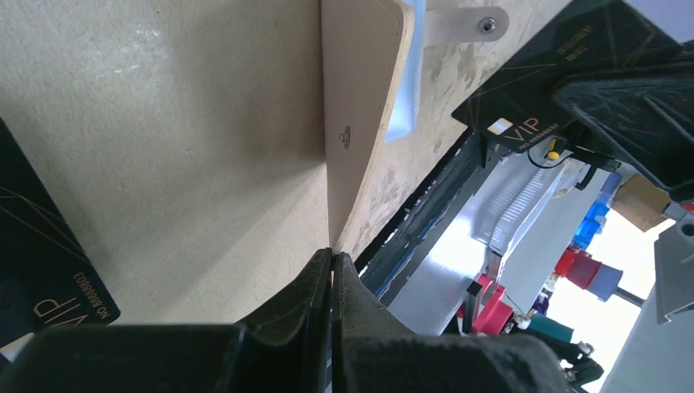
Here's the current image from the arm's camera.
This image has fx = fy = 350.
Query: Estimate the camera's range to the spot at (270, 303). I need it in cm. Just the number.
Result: 8.7
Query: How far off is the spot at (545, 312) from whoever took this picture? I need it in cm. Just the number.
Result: 252.1
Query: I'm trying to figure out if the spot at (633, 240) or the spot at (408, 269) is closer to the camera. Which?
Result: spot at (408, 269)
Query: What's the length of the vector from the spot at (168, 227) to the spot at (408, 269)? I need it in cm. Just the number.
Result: 29.7
